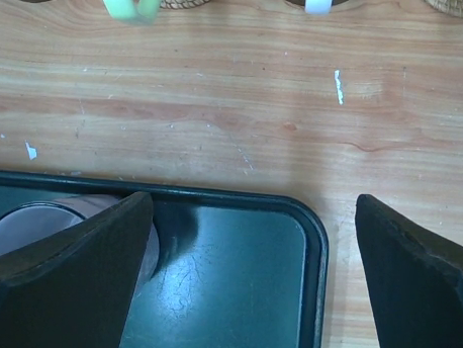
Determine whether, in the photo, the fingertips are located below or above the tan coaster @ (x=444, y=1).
Below.

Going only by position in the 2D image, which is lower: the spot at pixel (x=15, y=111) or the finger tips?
The finger tips.

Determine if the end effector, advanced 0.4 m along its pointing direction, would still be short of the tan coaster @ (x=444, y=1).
No.

